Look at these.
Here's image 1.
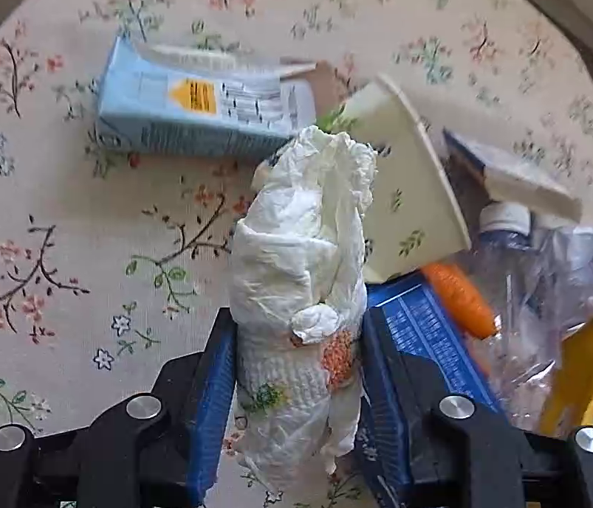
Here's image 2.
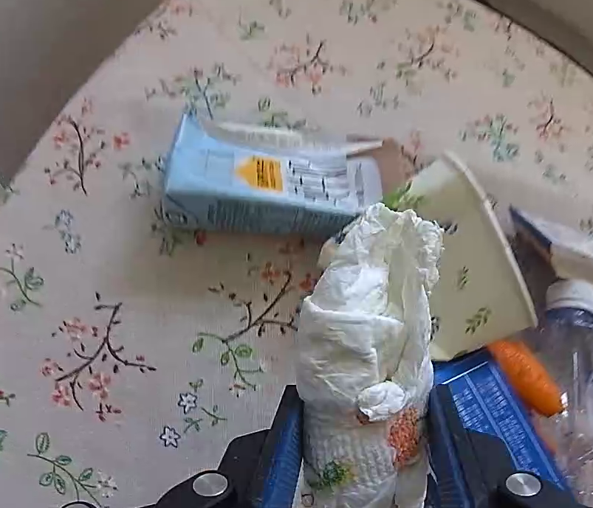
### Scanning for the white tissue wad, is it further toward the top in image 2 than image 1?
no

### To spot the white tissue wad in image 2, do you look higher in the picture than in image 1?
no

